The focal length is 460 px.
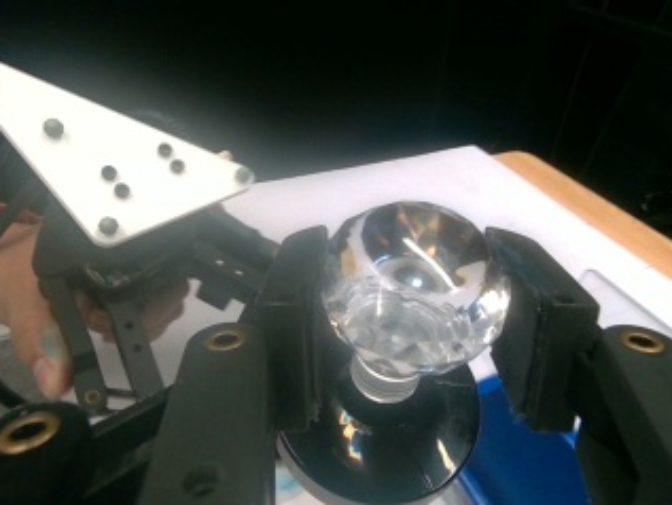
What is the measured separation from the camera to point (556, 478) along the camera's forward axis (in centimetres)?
24.8

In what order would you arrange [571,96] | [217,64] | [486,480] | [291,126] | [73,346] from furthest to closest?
1. [571,96]
2. [291,126]
3. [217,64]
4. [486,480]
5. [73,346]

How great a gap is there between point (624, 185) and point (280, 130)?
1088 mm

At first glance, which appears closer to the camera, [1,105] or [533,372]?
[533,372]

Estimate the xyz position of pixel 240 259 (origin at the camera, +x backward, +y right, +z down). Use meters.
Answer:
(-0.229, -0.046, 0.004)

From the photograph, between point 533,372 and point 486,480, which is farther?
point 486,480

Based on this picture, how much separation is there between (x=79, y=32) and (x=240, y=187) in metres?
0.908

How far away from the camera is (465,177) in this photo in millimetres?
546

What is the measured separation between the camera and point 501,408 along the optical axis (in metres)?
0.282

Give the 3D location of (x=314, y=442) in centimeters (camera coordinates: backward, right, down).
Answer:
(-9.7, -0.4, 4.0)

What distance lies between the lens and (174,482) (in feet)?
0.159

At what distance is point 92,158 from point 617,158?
5.071 ft

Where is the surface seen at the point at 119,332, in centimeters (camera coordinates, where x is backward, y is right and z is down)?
(-19.1, -8.7, 3.2)

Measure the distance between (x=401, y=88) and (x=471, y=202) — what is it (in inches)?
35.55

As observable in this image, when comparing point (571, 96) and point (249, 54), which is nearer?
point (249, 54)

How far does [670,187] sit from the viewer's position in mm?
1603

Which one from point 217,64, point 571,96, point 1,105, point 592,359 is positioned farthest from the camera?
point 571,96

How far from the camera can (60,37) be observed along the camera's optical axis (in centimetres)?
86.9

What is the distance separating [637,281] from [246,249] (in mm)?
369

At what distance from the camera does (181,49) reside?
97.5 cm

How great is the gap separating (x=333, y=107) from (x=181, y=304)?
106.1cm

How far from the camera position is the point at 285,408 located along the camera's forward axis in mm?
80

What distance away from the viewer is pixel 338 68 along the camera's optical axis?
117.5 centimetres
